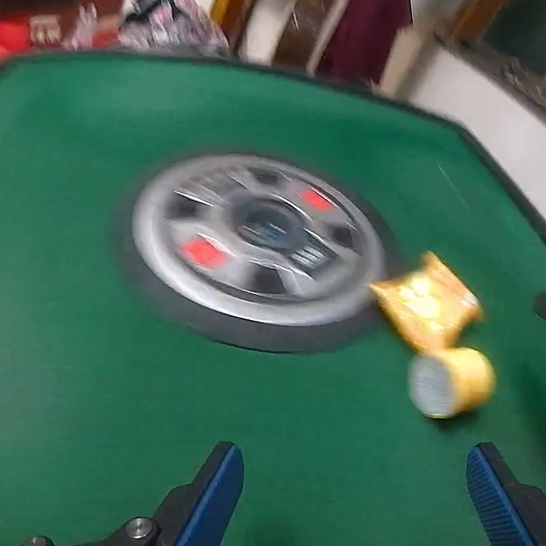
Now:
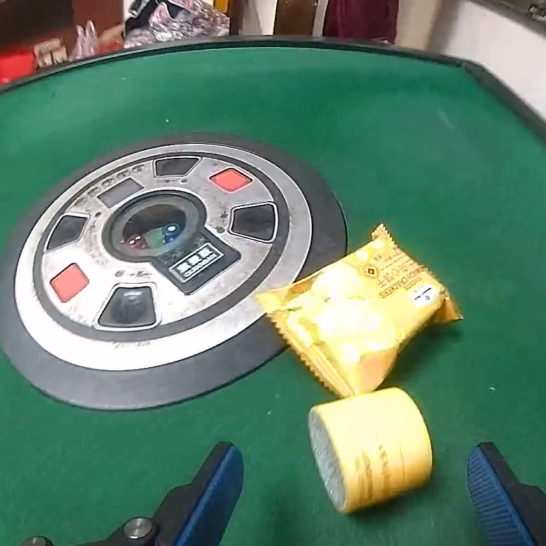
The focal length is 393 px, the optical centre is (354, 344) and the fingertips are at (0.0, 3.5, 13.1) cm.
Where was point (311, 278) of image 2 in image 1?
[397, 279]
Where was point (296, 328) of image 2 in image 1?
[402, 309]
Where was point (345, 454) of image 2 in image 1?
[456, 376]
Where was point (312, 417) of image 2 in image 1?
[416, 362]
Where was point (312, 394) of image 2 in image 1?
[404, 353]
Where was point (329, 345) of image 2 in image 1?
[421, 321]
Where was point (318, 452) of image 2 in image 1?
[423, 385]
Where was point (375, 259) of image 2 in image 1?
[434, 272]
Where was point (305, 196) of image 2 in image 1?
[371, 222]
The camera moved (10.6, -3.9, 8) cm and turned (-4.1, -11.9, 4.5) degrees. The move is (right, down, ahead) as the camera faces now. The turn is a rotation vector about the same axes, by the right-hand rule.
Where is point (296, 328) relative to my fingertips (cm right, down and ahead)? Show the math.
In image 1: (402, 309)
Lens distortion: small
Corrected for the turn = (402, 309) rotated by (4.1, 11.9, -4.5) degrees = (485, 271)
Shift in x = 485 - 296 = 189 px
Pixels from centre = 485 - 354 = 131 px
Depth = (focal length * move right - pixels from centre * move ahead) / shift = (393 * 10.6 - 131 * 8) / 189 = (4165.8 - 1048) / 189 = 3117.8 / 189 = 16.5 cm
Right of the camera = (x - centre x) * depth / focal length = (296 - 354) * 16.5 / 393 = -2.4 cm
Down from the camera = (y - centre y) * depth / focal length = (328 - 344) * 16.5 / 393 = -0.7 cm
From the fingertips = (right, down, depth) - fingertips = (-2.4, -0.7, 16.5) - (0.0, 3.5, 13.1) = (-2.4, -4.2, 3.4) cm
If I closed now, would that point be between the fingertips? no
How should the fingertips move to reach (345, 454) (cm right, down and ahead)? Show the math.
In image 1: (456, 376)
Lens distortion: small
Corrected for the turn = (456, 376) rotated by (4.1, 11.9, -4.5) degrees = (550, 337)
Shift in x = 550 - 345 = 205 px
Pixels from centre = 550 - 354 = 196 px
Depth = (focal length * move right - pixels from centre * move ahead) / shift = (393 * 10.6 - 196 * 8) / 205 = (4165.8 - 1568) / 205 = 2597.8 / 205 = 12.7 cm
Right of the camera = (x - centre x) * depth / focal length = (345 - 354) * 12.7 / 393 = -0.3 cm
Down from the camera = (y - centre y) * depth / focal length = (454 - 344) * 12.7 / 393 = 3.6 cm
From the fingertips = (right, down, depth) - fingertips = (-0.3, 3.6, 12.7) - (0.0, 3.5, 13.1) = (-0.3, 0.1, -0.4) cm
If I closed now, would that point be between the fingertips? yes
